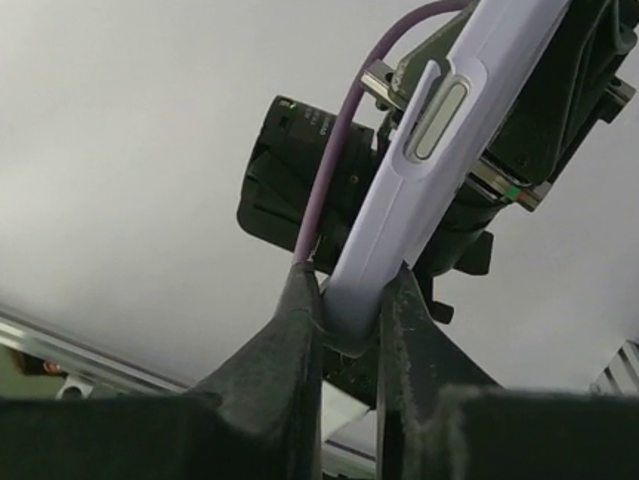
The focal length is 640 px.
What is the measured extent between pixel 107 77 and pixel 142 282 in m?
0.243

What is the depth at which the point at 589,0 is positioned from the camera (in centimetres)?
16.1

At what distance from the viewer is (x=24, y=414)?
35mm

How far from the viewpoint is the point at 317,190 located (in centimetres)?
28.5

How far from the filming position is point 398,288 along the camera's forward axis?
0.123m

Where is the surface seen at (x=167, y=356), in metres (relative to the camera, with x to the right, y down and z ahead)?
(-0.187, 0.143, 0.818)

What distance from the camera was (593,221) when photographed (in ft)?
2.200

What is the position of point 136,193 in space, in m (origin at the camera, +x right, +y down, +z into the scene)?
(-0.203, -0.053, 0.723)

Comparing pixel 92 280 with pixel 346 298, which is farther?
pixel 92 280

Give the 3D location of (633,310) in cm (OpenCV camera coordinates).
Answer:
(35.8, 8.0, 71.2)

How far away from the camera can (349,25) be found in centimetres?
61.4

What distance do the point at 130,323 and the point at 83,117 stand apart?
0.259 m

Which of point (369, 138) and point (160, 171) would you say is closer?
point (369, 138)

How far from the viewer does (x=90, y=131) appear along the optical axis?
69.7 cm

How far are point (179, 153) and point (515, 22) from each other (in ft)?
1.975

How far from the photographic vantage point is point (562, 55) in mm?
174

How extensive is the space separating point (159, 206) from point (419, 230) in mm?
628

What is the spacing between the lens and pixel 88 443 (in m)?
0.034

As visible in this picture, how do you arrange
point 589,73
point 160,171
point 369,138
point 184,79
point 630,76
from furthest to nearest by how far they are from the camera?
point 160,171 → point 184,79 → point 630,76 → point 369,138 → point 589,73

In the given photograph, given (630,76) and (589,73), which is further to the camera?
(630,76)

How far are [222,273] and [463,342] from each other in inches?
11.63

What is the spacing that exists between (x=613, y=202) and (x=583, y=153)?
0.066 meters

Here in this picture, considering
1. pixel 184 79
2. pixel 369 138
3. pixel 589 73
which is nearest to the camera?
pixel 589 73
